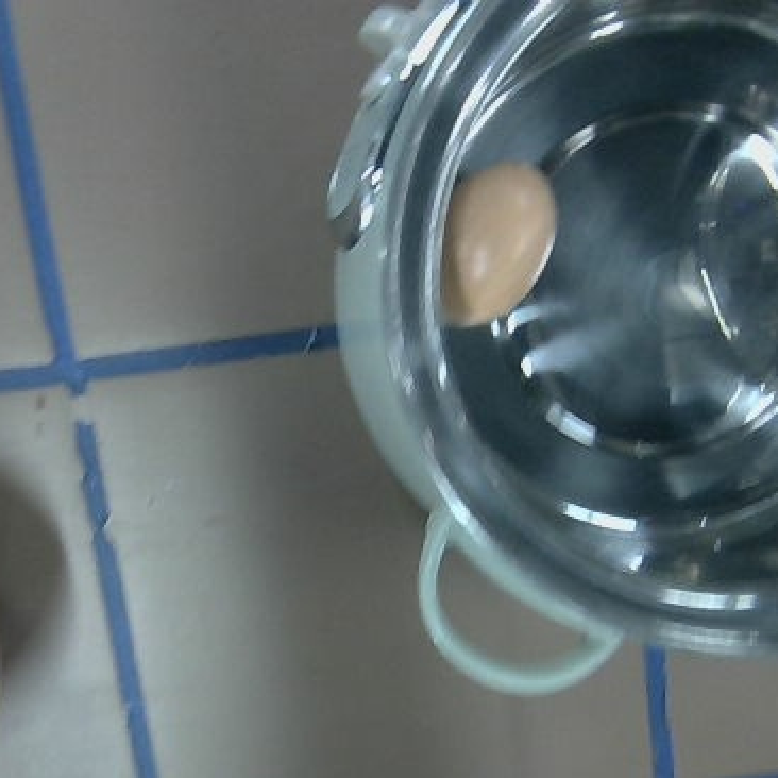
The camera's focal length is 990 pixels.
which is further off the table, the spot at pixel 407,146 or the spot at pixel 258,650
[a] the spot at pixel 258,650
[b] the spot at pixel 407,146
b

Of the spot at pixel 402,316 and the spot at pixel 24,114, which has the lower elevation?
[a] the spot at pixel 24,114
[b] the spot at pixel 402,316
a

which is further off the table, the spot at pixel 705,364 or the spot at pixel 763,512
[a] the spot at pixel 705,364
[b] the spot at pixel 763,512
b

